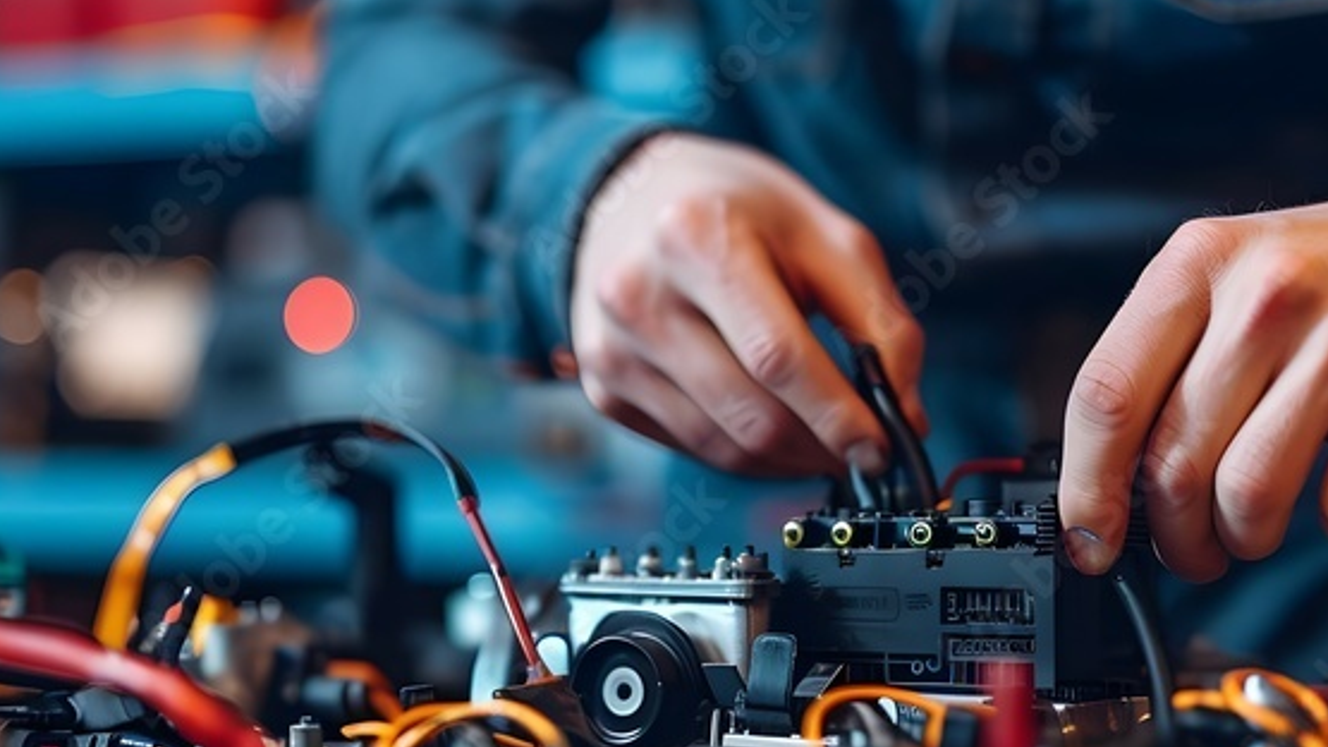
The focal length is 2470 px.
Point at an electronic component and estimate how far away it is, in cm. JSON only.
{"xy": [960, 597], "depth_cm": 68.1}
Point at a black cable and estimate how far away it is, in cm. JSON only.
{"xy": [331, 436], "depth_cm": 80.2}
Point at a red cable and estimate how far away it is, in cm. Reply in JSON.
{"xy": [53, 657], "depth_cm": 62.0}
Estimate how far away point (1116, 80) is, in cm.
105.8
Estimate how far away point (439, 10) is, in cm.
120.2
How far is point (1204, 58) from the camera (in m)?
1.044
